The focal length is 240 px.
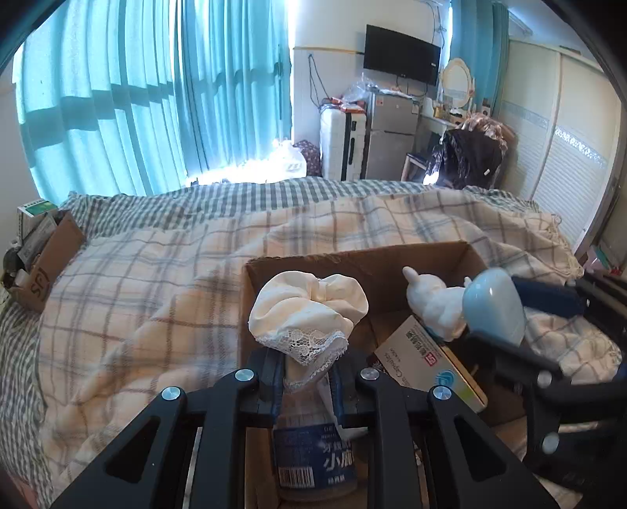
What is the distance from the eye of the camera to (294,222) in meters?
0.354

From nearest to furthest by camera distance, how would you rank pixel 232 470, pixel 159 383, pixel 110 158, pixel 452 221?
1. pixel 232 470
2. pixel 159 383
3. pixel 452 221
4. pixel 110 158

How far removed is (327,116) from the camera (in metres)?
1.508

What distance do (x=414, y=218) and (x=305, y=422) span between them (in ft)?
1.128

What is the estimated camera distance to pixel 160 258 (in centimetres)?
30.6

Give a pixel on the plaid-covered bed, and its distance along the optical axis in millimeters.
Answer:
[148,274], 271 millimeters

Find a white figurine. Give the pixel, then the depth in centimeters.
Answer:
(435,302), 16.3 centimeters

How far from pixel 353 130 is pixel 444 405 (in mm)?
1769

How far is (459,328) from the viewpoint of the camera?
0.502 ft

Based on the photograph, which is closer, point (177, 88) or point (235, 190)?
point (235, 190)

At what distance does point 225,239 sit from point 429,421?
0.335 metres

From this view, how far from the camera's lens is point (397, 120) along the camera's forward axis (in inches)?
57.63

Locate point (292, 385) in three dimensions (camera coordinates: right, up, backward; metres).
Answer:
(-0.004, -0.045, -0.085)

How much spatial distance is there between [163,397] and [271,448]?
11.7 cm

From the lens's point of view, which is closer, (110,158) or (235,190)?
(235,190)

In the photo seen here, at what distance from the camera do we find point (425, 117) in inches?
62.87

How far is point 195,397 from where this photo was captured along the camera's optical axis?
69 mm

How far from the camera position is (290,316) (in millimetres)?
93

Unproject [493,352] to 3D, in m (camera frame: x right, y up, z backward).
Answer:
(0.086, -0.038, -0.080)
